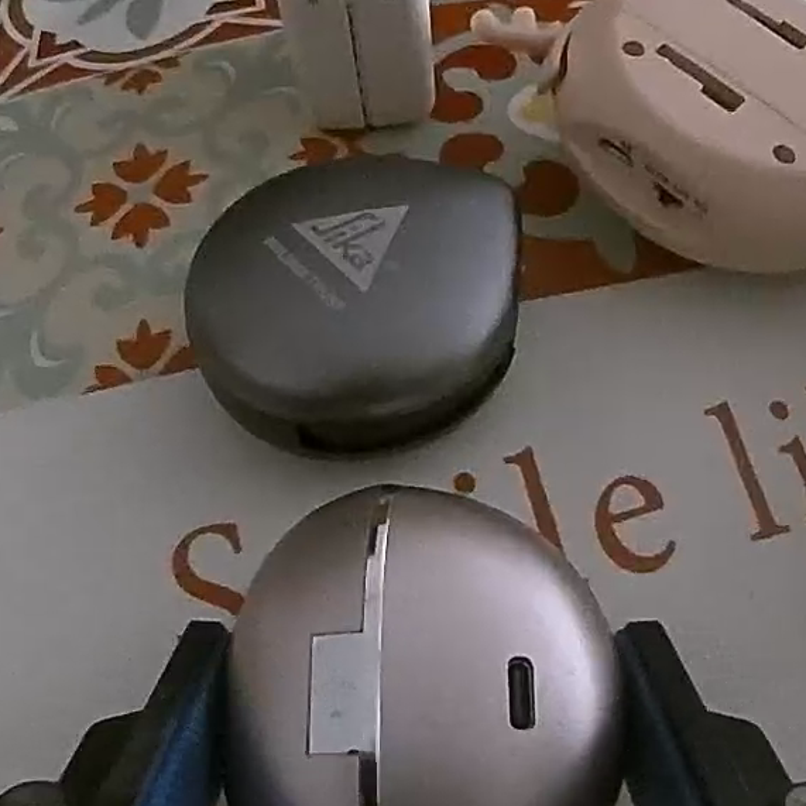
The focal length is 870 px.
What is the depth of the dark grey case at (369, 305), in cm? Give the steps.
Real size: about 5.2 cm
Opposite edges: (185, 305), (517, 305)
Size in pixels = 517 - 185 = 332 px
Distance = focal length * real size / size in pixels = 870 * 5.2 / 332 = 13.6 cm
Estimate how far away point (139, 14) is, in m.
0.217
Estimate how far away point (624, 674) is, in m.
0.109
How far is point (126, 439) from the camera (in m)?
0.150
